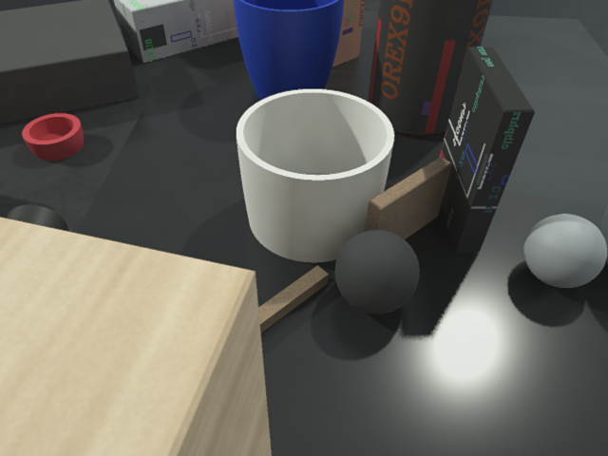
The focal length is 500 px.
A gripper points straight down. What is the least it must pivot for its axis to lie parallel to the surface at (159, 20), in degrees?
0°
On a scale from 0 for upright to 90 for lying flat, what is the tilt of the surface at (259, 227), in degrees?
4°
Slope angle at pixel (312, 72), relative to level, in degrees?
79°
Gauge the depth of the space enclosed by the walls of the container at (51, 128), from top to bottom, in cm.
1.2 cm
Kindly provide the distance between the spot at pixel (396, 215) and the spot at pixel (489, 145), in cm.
6.0 cm
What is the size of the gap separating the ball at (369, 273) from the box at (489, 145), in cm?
4.0 cm
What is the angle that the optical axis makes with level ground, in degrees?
45°
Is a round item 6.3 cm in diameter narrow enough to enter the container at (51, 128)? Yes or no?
No
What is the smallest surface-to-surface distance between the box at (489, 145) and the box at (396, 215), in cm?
0.4 cm
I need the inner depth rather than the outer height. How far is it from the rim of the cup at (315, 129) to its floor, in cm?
5.9 cm
